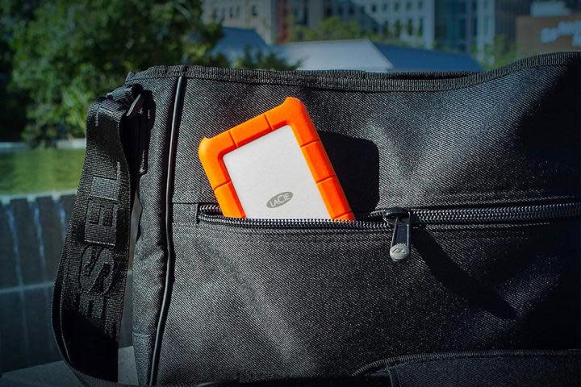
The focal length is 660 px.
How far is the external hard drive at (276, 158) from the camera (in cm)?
81.9
